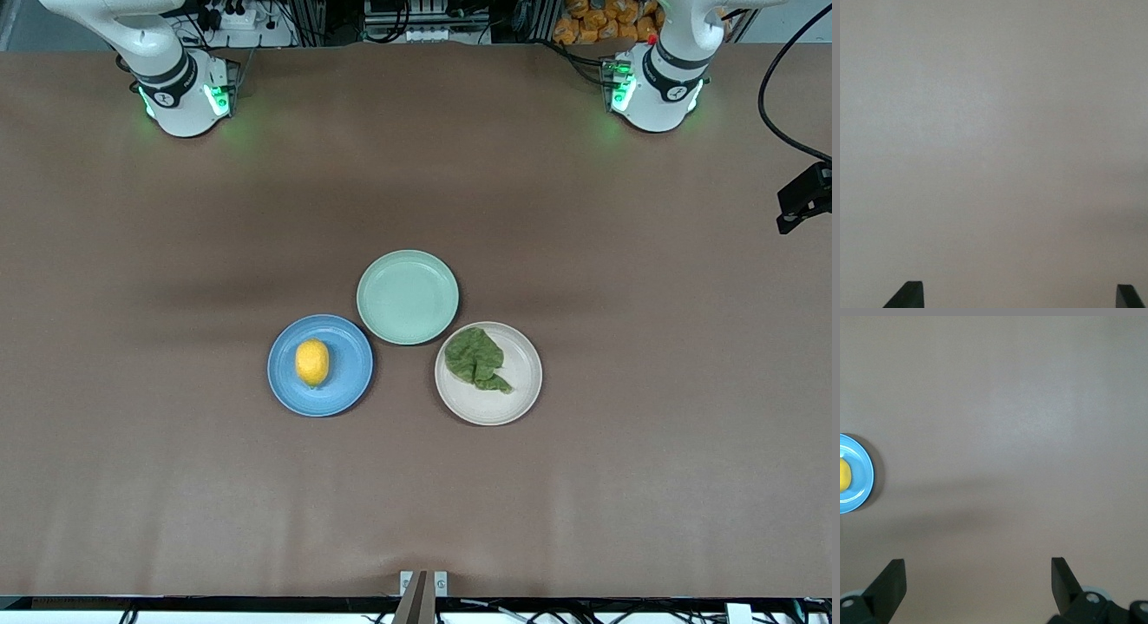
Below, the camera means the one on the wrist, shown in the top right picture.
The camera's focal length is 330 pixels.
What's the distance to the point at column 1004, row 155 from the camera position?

Approximately 61.9cm

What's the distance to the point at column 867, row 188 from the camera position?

Approximately 66.2cm

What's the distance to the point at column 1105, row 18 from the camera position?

Approximately 57.8cm

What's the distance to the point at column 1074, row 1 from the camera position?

Approximately 58.5cm

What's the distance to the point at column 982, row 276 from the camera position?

Approximately 63.8cm

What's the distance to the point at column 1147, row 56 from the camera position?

Approximately 57.0cm

